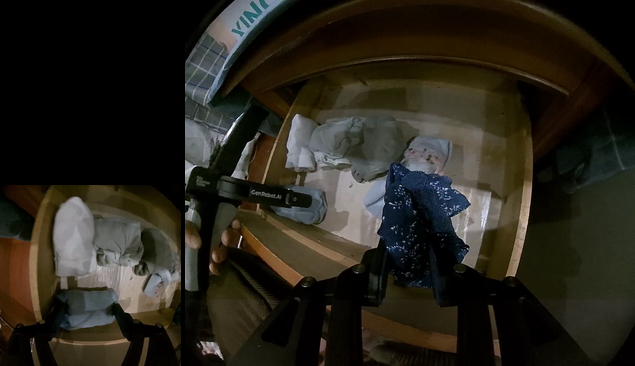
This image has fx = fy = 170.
**What's the distance from my viewpoint to the point at column 355, row 193 in cm?**
24.7 centimetres

**What's the distance from my viewpoint to the point at column 537, row 130 in cm?**
14.9 centimetres

**What's the distance from my viewpoint to the point at column 336, row 248 in cm?**
17.5 centimetres

**What's the distance from my viewpoint to the point at column 507, row 284 in cm?**
6.6 centimetres

